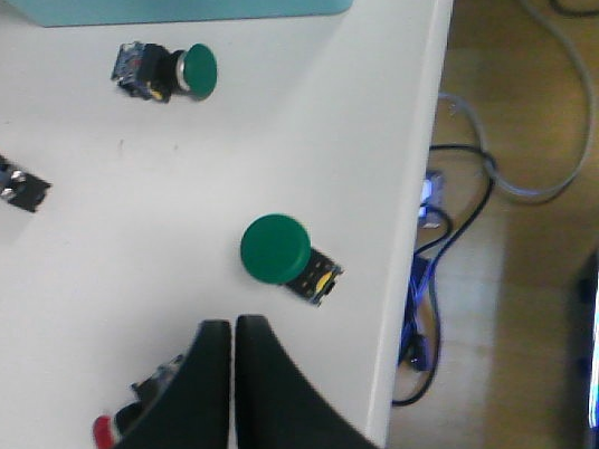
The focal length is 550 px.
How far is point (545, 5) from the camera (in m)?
1.127
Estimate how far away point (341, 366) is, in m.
0.323
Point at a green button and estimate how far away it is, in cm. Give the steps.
Pixel: (275, 244)
Edge pixels: (240, 249), (310, 249)
Apparent span = 310 − 240 = 70 px
Real span ≈ 3.7 cm
Depth = focal length × real span / apparent span = 550 × 3.7 / 70 = 29.1 cm
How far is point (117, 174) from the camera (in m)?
0.433
